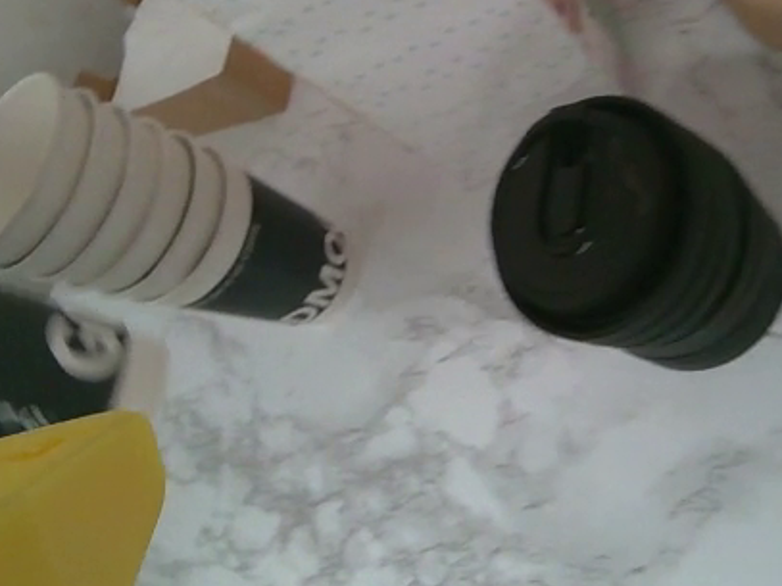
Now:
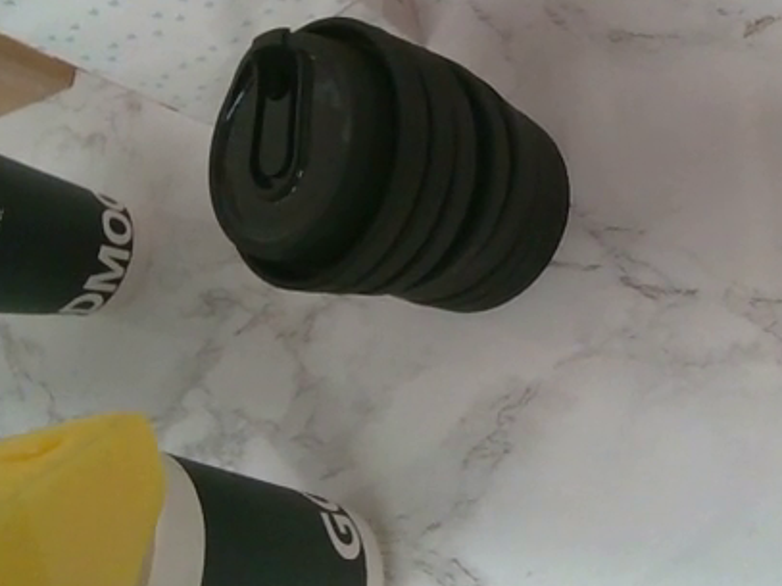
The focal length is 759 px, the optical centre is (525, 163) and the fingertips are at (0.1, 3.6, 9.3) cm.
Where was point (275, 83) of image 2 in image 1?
[565, 152]
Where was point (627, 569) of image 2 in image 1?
out of view
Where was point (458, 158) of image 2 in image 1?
[727, 236]
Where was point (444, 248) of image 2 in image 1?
[702, 314]
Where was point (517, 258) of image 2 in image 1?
[745, 327]
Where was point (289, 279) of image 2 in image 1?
[566, 329]
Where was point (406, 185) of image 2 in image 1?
[690, 258]
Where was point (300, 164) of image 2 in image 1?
[589, 228]
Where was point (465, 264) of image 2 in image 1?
[709, 329]
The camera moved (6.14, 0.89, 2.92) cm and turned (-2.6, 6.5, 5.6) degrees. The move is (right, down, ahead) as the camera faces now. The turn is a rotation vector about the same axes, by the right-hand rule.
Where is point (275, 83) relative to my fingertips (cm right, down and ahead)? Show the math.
Same point in image 1: (565, 152)
Lens distortion: small
Without the rotation = (565, 152) rotated by (2.6, -6.5, -5.6) degrees = (476, 118)
Disparity in x = 476 - 275 = 201 px
Pixels from centre = 476 - 525 = -49 px
Depth = (focal length * move right - pixels from centre * move ahead) / disparity = (759 * 6.14 - (-49) * 2.92) / 201 = (4660.26 - (-143.08)) / 201 = 4803.34 / 201 = 23.9 cm
Right of the camera = (x - centre x) * depth / focal length = (275 - 525) * 23.9 / 759 = -7.9 cm
Down from the camera = (y - centre y) * depth / focal length = (83 - 163) * 23.9 / 759 = -2.5 cm
From the fingertips = (right, down, depth) - fingertips = (-7.9, -2.5, 23.9) - (0.1, 3.6, 9.3) = (-8.0, -6.1, 14.6) cm
Between the fingers? no
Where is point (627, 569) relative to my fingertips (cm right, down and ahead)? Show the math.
Same point in image 1: out of view, so can't triangulate
Estimated depth ≈ 25.4 cm
Right of the camera = (x - centre x) * depth / focal length = (627 - 525) * 25.4 / 759 = 3.4 cm
Down from the camera = (y - centre y) * depth / focal length = (569 - 163) * 25.4 / 759 = 13.6 cm
From the fingertips = (right, down, depth) - fingertips = (3.4, 13.6, 25.4) - (0.1, 3.6, 9.3) = (3.3, 10.0, 16.1) cm
Between the fingers? no
